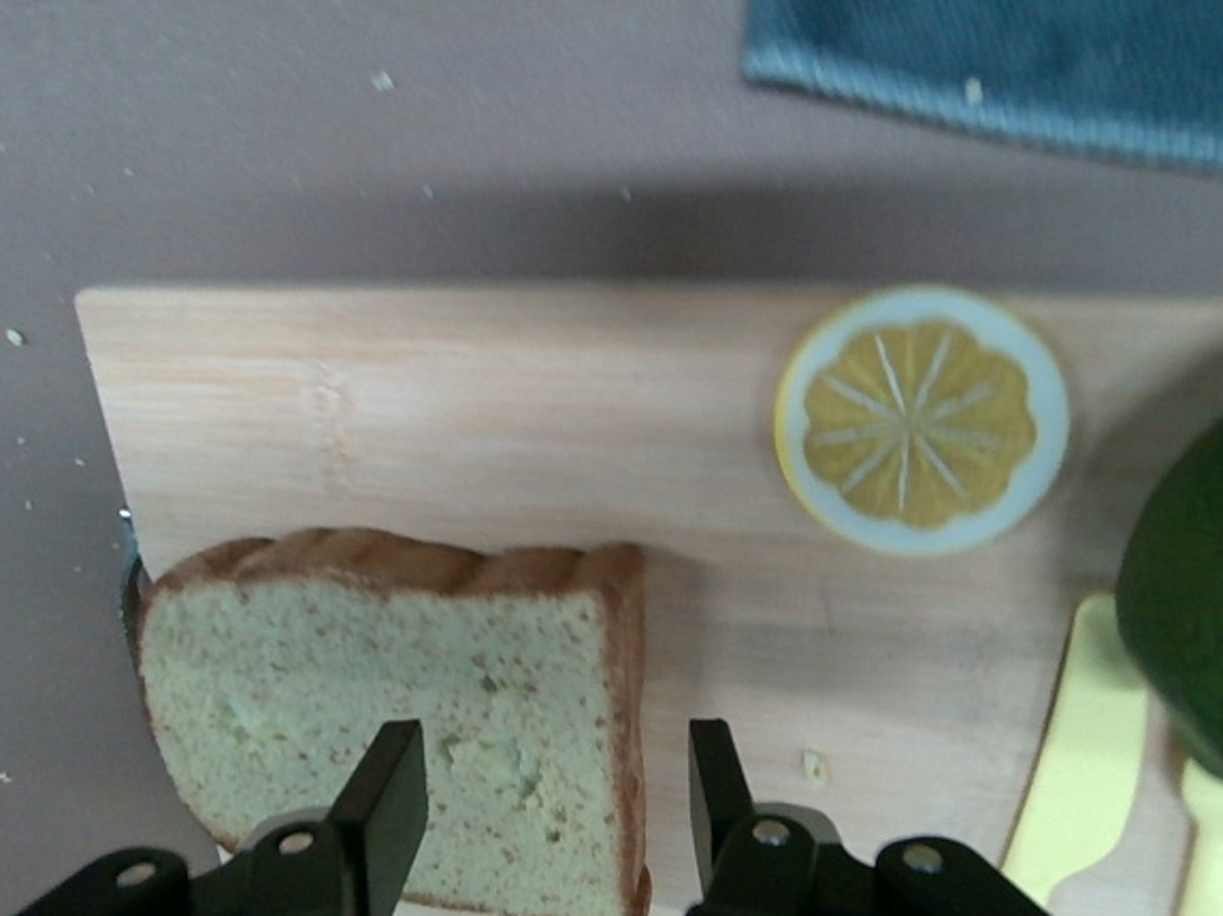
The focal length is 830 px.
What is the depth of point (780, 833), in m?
0.113
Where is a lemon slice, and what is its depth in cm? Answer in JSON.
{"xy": [921, 424], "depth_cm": 17.2}
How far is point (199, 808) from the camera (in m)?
0.246
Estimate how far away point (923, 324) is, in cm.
16.4
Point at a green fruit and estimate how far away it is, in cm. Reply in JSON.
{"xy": [1219, 584], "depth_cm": 12.9}
